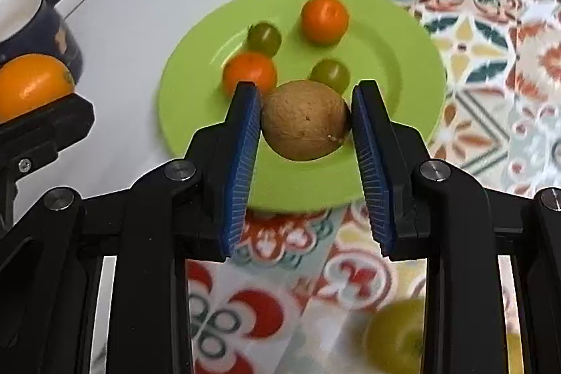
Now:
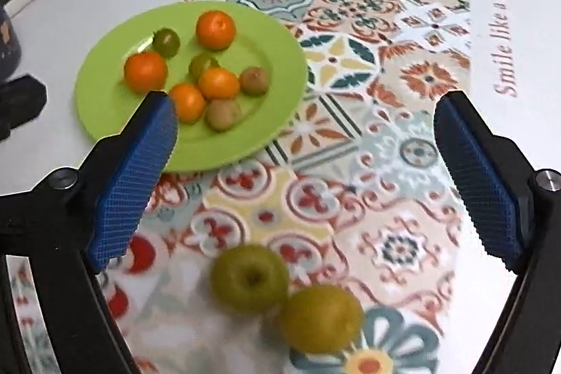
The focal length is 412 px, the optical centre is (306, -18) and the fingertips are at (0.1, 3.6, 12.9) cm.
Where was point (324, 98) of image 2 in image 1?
[462, 96]
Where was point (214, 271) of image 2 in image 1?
[361, 330]
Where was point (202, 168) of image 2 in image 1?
[331, 204]
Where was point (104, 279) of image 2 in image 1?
[219, 347]
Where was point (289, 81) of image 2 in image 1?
[423, 78]
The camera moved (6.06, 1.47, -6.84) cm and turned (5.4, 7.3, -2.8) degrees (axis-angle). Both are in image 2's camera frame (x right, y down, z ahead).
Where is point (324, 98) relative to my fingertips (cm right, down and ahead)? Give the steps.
Match in image 1: (462, 96)
Lens distortion: too large to triangulate
Depth ≈ 36.6 cm
Right of the camera ≈ 1.7 cm
Down from the camera ≈ 10.6 cm
Offset = (right, down, depth) - fingertips = (1.7, 10.6, 36.6) - (0.1, 3.6, 12.9) = (1.6, 7.0, 23.7) cm
Is that point where the fingertips would close? no
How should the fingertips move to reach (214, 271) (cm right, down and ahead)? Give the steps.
Match in image 1: (361, 330)
Lens distortion: too large to triangulate
Depth ≈ 19.2 cm
Right of the camera ≈ -5.4 cm
Down from the camera ≈ 16.8 cm
Offset = (right, down, depth) - fingertips = (-5.4, 16.8, 19.2) - (0.1, 3.6, 12.9) = (-5.5, 13.2, 6.3) cm
Is that point where the fingertips would close? no
